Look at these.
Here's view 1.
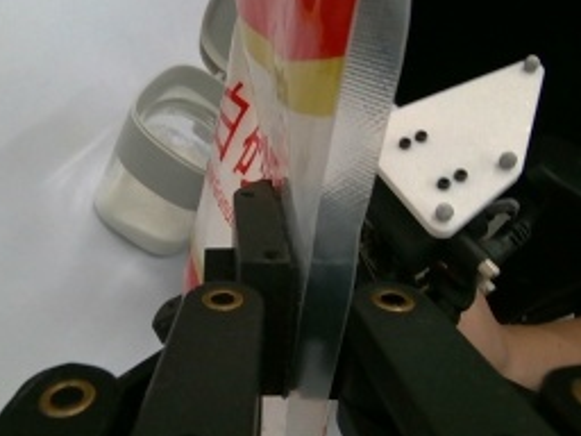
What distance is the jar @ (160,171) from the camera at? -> The depth is 268 millimeters.
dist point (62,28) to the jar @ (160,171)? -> About 223 millimeters.
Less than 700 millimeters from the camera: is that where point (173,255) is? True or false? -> true
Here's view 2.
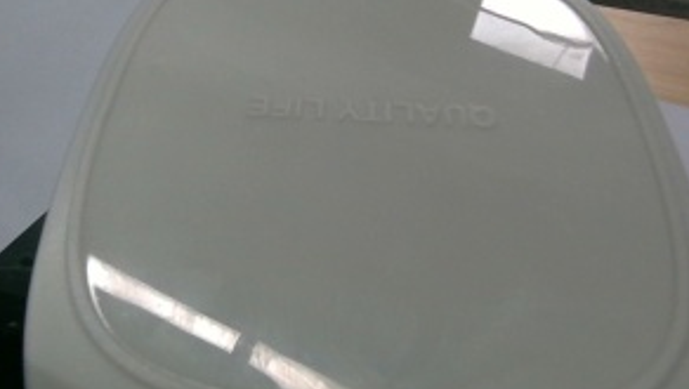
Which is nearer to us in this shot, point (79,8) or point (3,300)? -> It's point (3,300).
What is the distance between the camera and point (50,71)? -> Somewhere near 294 millimeters.
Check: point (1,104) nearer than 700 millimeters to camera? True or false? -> true
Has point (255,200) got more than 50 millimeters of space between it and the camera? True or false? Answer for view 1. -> true
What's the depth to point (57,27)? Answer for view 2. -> 316 millimeters from the camera.
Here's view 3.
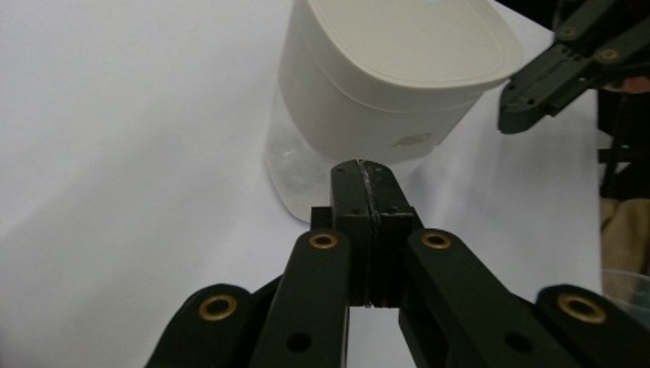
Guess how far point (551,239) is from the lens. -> 242 millimeters.
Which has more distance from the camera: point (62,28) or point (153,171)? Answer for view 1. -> Farther: point (62,28)
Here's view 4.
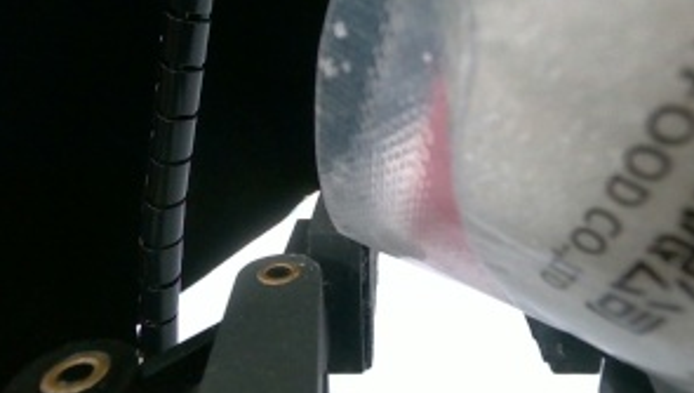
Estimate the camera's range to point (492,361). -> I'd estimate 267 millimeters.
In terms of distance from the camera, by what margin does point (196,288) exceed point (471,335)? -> Approximately 139 millimeters.
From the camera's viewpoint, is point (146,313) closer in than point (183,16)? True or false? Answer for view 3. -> true
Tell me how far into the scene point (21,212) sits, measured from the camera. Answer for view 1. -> I'd estimate 302 millimeters.
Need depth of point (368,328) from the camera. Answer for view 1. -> I'd say 71 millimeters.
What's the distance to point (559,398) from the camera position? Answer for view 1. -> I'd estimate 63 millimeters.
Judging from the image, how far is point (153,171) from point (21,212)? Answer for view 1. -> ~105 millimeters
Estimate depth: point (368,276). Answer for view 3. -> Roughly 83 millimeters.
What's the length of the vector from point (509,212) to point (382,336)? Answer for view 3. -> Straight line: 139 millimeters.
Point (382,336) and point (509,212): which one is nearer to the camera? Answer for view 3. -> Looks like point (382,336).
